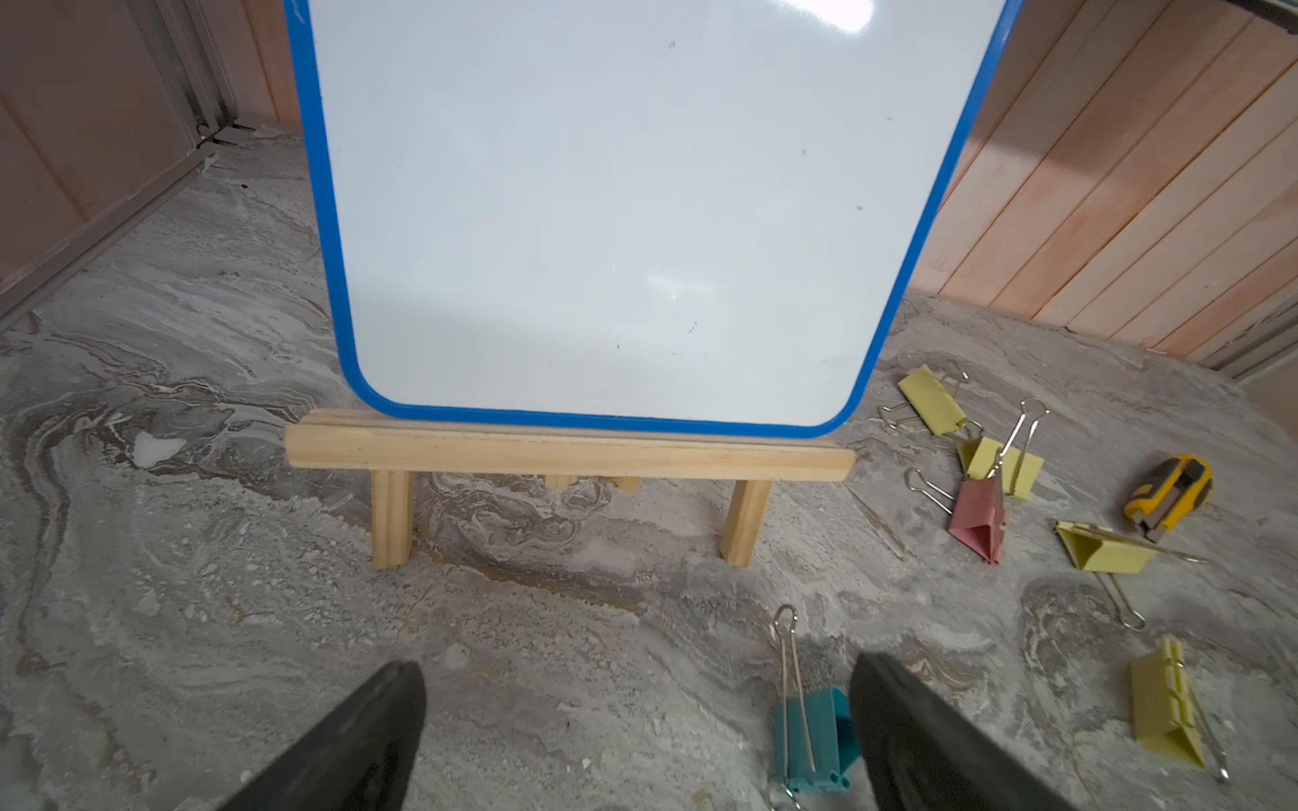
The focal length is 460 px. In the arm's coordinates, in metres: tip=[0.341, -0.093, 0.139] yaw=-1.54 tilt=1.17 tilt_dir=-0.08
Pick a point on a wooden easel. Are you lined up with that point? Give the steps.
Wooden easel: at (345, 440)
Going straight down, the gripper lands at: (568, 742)
Offset right in the picture ≈ -0.093 m
Offset up in the picture ≈ 0.072 m
Picture right, in the arm's axes = (cos(yaw), sin(yaw)) = (cos(-1.54), sin(-1.54)) = (0.031, -1.000)
Picture up, in the arm's axes = (-sin(yaw), cos(yaw)) = (1.000, 0.031)
Move = offset right × picture right + offset up × picture up = -0.093 × (0.031, -1.000) + 0.072 × (1.000, 0.031) = (0.069, 0.095) m
New position = tip + move = (0.341, -0.093) + (0.069, 0.095) = (0.410, 0.002) m
Length of the move = √(0.069² + 0.095²) = 0.117 m
Lined up (within 0.02 m)? 0.117 ≥ 0.02, so no
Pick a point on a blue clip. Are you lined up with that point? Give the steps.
Blue clip: at (835, 747)
Going straight down, the gripper lands at: (568, 742)
Offset right in the picture ≈ 0.095 m
Offset up in the picture ≈ -0.005 m
Picture right, in the arm's axes = (cos(yaw), sin(yaw)) = (cos(-1.54), sin(-1.54)) = (0.031, -1.000)
Picture up, in the arm's axes = (-sin(yaw), cos(yaw)) = (1.000, 0.031)
Move = offset right × picture right + offset up × picture up = 0.095 × (0.031, -1.000) + (-0.005) × (1.000, 0.031) = (-0.002, -0.095) m
New position = tip + move = (0.341, -0.093) + (-0.002, -0.095) = (0.339, -0.188) m
Length of the move = √((-0.002)² + (-0.095)²) = 0.095 m
Lined up (within 0.02 m)? 0.095 ≥ 0.02, so no
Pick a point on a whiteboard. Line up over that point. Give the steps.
Whiteboard: at (629, 198)
Going straight down, the gripper lands at: (568, 742)
Offset right in the picture ≈ -0.010 m, ignoring height (the point only appears right of the landing spot because of the viewpoint)
Offset up in the picture ≈ 0.122 m
Picture right, in the arm's axes = (cos(yaw), sin(yaw)) = (cos(-1.54), sin(-1.54)) = (0.031, -1.000)
Picture up, in the arm's axes = (-sin(yaw), cos(yaw)) = (1.000, 0.031)
Move = offset right × picture right + offset up × picture up = -0.010 × (0.031, -1.000) + 0.122 × (1.000, 0.031) = (0.122, 0.014) m
New position = tip + move = (0.341, -0.093) + (0.122, 0.014) = (0.463, -0.079) m
Length of the move = √(0.122² + 0.014²) = 0.123 m
Lined up before moving (within 0.02 m)? 0.123 ≥ 0.02, so no
